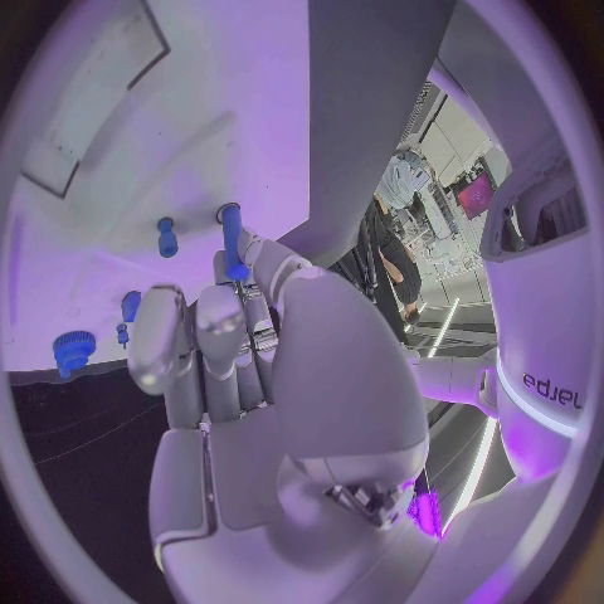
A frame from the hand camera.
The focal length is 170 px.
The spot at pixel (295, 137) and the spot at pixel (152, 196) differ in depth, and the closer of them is the spot at pixel (152, 196).
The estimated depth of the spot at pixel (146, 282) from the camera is 12 cm.
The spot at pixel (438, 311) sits 342 cm from the camera.
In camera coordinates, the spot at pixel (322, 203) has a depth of 22 cm.
